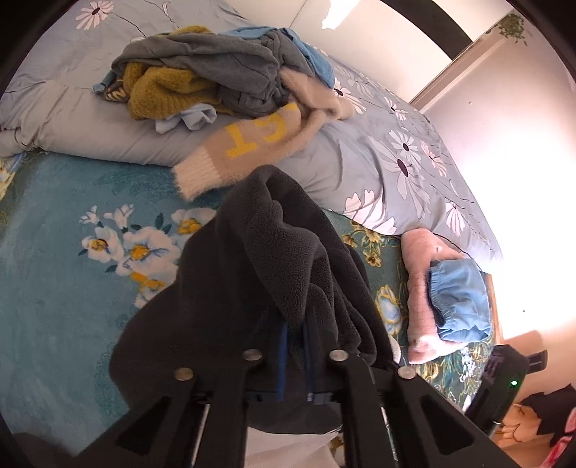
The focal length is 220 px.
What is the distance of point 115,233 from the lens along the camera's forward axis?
222mm

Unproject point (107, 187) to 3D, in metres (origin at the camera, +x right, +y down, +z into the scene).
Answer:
(-0.272, -0.095, 0.231)

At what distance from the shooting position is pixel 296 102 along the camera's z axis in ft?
1.013

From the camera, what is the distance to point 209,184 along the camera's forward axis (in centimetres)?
24.8

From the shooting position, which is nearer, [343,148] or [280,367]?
[280,367]

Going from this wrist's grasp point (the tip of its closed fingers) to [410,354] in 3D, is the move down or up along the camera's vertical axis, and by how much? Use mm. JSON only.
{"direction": "down", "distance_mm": 136}

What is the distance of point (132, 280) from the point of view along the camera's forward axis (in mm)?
213

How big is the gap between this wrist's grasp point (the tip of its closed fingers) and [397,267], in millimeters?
315

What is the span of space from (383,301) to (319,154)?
0.264 meters

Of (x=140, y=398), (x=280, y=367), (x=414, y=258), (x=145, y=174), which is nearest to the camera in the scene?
(x=140, y=398)

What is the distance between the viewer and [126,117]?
0.228 meters

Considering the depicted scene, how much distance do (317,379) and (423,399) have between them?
1.48 inches

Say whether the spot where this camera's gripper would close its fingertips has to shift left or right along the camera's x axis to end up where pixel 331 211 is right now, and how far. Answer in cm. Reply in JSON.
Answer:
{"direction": "right", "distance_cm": 6.7}

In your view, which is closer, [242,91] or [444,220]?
[242,91]

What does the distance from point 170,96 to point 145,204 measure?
149 mm

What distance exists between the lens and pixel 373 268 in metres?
0.351

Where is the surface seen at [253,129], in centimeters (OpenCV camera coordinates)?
(-5.3, -17.6, 28.0)

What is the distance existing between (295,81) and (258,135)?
111mm

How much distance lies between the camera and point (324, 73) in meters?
0.306

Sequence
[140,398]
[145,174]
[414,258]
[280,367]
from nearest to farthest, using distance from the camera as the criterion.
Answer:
[140,398]
[280,367]
[145,174]
[414,258]

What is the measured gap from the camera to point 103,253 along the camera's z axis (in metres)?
0.206

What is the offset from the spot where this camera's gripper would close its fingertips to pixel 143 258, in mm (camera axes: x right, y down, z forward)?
(-182, -26, 98)

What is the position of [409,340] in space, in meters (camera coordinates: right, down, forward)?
(0.196, 0.146, 0.306)

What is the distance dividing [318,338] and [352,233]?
0.975 ft

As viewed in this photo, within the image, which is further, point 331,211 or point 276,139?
point 331,211

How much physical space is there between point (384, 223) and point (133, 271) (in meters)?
0.404

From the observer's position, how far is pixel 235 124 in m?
0.272
